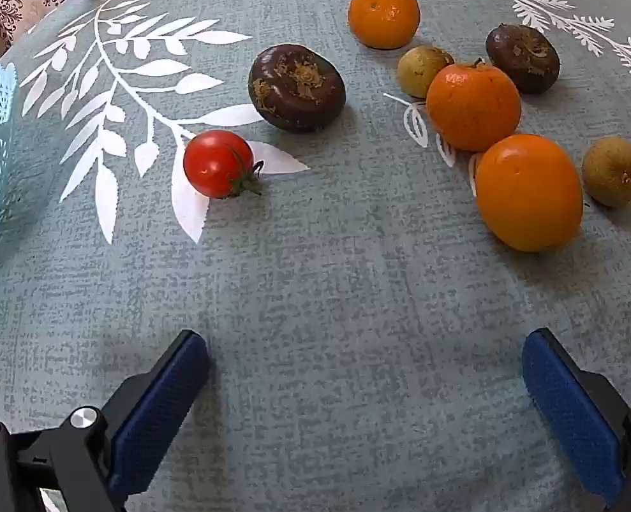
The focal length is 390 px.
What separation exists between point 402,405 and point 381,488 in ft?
0.080

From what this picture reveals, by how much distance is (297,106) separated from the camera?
0.150 metres

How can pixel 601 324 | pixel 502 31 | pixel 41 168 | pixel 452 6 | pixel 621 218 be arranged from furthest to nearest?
pixel 452 6
pixel 41 168
pixel 502 31
pixel 621 218
pixel 601 324

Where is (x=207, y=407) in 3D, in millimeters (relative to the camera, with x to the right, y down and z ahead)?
(-33, 45, 109)

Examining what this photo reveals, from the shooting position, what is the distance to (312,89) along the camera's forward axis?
5.98 inches

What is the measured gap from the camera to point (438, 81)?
0.446 ft

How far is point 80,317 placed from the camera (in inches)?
5.08

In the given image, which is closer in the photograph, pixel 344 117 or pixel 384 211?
pixel 384 211

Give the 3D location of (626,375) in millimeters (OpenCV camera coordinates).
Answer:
(97, 41, 92)

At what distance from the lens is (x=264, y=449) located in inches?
3.97

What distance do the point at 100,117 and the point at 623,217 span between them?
268mm

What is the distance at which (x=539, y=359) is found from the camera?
0.296 feet

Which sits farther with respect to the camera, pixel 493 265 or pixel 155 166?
pixel 155 166

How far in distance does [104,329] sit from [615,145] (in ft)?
0.670

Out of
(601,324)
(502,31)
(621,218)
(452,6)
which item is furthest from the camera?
(452,6)

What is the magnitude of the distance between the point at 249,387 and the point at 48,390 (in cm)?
8.1

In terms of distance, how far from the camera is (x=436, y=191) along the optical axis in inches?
5.52

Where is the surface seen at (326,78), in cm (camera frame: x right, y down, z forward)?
(0.3, -7.5, 15.5)

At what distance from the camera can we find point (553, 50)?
0.154 meters

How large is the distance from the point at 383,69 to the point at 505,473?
184 mm

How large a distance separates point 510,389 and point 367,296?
5.3 cm

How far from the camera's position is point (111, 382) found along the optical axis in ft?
0.376

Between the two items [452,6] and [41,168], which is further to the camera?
[452,6]
